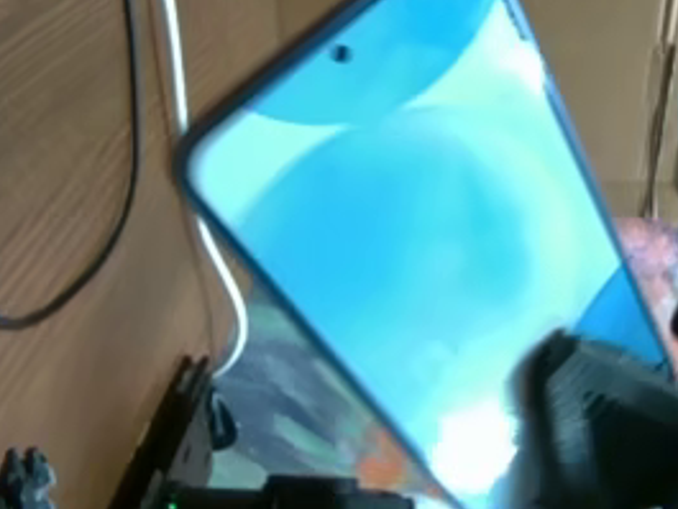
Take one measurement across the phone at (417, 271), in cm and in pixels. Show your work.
Real span ≈ 7.4 cm
Opposite edges: (325, 351), (574, 135)
Span in pixels = √((574 - 325)² + (351 - 135)²) = 330 px
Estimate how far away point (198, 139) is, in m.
0.14
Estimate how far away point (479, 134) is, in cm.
17.4
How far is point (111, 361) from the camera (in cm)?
50.0
